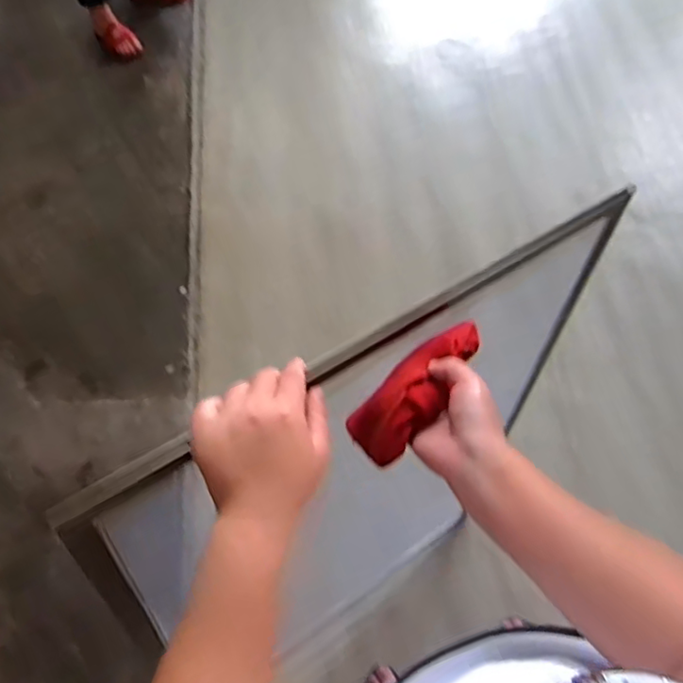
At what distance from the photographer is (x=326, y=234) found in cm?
186.7

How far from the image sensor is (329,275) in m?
1.815

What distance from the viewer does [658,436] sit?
1613 mm

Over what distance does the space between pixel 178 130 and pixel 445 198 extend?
0.924 metres

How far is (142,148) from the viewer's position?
200.2 cm

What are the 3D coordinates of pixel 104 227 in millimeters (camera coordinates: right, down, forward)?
(-732, -351, 1871)

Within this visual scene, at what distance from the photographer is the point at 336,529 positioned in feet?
4.526

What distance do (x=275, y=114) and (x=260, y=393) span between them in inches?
72.78

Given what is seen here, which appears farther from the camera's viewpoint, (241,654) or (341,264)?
(341,264)

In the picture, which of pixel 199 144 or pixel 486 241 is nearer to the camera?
pixel 486 241

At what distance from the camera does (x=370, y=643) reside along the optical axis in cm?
131.9

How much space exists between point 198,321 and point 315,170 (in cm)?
64.3

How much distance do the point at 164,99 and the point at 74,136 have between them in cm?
32.8

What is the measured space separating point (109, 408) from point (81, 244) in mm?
559

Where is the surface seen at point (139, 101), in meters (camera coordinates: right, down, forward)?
(-0.704, -0.835, 2.109)

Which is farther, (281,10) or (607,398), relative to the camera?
(281,10)

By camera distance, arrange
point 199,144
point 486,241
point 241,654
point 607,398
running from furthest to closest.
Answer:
point 199,144, point 486,241, point 607,398, point 241,654

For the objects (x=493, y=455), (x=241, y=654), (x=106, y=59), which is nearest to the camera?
(x=241, y=654)

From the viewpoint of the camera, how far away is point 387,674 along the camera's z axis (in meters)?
1.297

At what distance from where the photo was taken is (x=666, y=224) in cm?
170.9

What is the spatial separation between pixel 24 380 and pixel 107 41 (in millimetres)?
1358

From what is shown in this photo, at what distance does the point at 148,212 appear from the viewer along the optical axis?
187.8cm

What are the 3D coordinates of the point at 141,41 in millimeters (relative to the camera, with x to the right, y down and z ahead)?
(-743, -1119, 2260)
